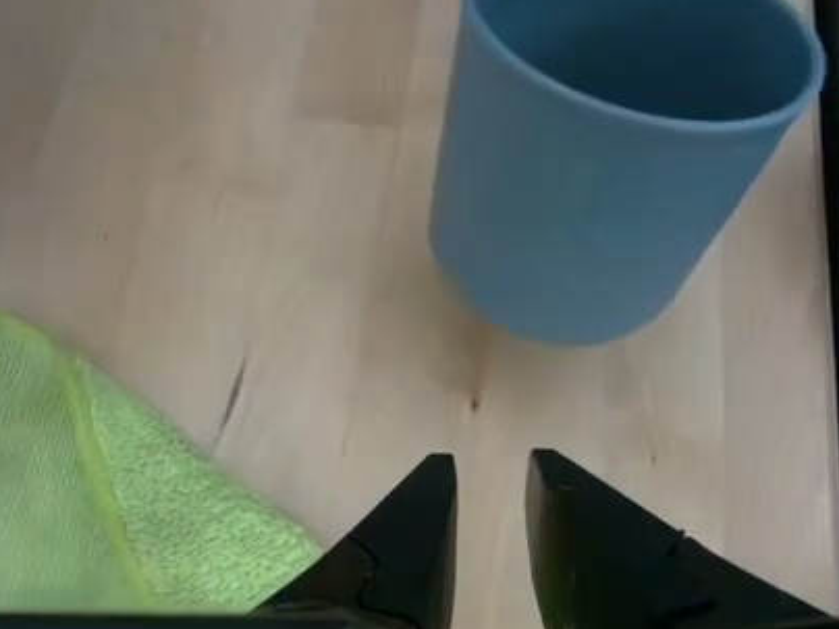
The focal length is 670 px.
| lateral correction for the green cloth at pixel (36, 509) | Left |
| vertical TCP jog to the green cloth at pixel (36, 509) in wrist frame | Down by 6 cm |
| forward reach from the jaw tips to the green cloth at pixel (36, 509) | 10 cm |
